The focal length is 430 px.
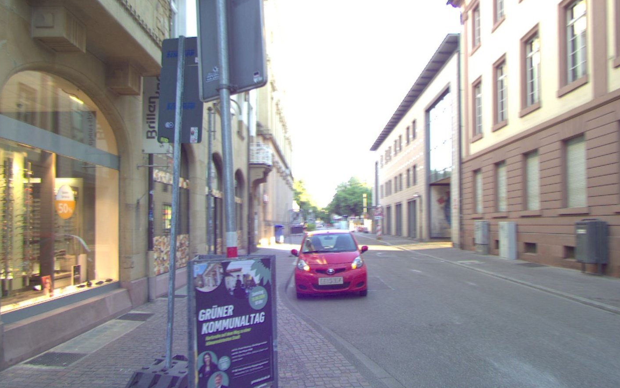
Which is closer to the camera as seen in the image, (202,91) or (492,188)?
(202,91)

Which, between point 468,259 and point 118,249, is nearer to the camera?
point 118,249

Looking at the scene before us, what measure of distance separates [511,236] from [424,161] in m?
16.2

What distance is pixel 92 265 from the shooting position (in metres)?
7.63

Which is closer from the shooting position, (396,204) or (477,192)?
(477,192)

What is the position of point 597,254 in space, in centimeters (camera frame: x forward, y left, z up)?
(1203, -781, -161)

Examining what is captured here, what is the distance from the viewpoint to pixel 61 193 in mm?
5806

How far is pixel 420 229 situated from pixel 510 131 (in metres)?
16.7

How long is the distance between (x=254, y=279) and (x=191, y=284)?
5.67 feet

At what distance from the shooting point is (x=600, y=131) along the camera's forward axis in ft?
41.7

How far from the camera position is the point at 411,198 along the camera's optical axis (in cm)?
3813

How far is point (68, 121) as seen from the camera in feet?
25.6

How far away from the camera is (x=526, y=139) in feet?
56.1

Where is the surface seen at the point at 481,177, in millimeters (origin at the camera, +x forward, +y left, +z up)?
(22310, -8638, 772)

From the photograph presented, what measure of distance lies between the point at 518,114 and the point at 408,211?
2172cm

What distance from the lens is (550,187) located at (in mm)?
15357

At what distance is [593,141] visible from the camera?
13058mm

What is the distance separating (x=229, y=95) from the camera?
3.07 metres

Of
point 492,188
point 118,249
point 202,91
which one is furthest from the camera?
point 492,188

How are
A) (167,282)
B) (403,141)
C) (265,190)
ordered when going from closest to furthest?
1. (167,282)
2. (265,190)
3. (403,141)

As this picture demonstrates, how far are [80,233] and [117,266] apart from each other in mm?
1175

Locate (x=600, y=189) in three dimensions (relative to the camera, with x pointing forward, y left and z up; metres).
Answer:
(12.67, -8.24, 0.12)

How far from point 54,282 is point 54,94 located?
297cm
